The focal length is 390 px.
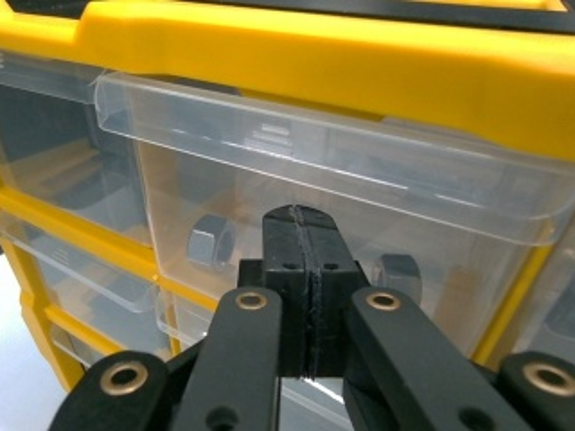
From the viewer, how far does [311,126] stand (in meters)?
0.095

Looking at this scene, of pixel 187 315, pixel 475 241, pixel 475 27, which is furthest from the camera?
pixel 187 315

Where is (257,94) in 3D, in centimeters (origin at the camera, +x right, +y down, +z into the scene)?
(-0.8, -3.1, 10.1)

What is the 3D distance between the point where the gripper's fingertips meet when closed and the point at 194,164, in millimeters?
38

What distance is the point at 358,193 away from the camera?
0.260 feet

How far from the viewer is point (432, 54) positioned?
76 mm

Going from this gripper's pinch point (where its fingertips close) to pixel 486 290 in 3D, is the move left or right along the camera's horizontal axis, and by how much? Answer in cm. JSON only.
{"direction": "right", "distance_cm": 5.1}

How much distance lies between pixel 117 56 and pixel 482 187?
9.9 centimetres

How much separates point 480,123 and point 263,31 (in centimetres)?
5.0

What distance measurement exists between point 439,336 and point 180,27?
0.299 ft

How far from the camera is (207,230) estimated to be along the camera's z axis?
5.39 inches

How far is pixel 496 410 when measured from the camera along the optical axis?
51 millimetres

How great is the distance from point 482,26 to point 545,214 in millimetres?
40

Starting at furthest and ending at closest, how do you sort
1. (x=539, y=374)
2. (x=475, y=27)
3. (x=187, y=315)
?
(x=187, y=315) → (x=475, y=27) → (x=539, y=374)

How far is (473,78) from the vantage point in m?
0.073

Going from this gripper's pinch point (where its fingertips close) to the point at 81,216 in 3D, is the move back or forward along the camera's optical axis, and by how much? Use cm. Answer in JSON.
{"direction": "forward", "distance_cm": 7.2}

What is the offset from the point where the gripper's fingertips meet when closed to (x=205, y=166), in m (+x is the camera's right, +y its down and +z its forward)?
(-0.026, -0.022, 0.006)

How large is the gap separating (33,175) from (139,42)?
0.416 ft

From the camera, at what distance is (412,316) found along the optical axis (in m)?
0.071

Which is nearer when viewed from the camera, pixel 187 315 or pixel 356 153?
pixel 356 153

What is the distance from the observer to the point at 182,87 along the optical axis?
0.355 ft

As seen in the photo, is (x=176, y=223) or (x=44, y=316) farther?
(x=44, y=316)

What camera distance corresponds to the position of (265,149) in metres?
0.088

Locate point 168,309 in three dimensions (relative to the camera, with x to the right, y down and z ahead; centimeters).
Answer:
(-5.3, 4.2, 16.9)

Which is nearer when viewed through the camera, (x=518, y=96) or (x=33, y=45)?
(x=518, y=96)

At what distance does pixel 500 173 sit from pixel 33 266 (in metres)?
0.260

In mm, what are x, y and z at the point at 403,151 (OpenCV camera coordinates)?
(25, -14, 88)
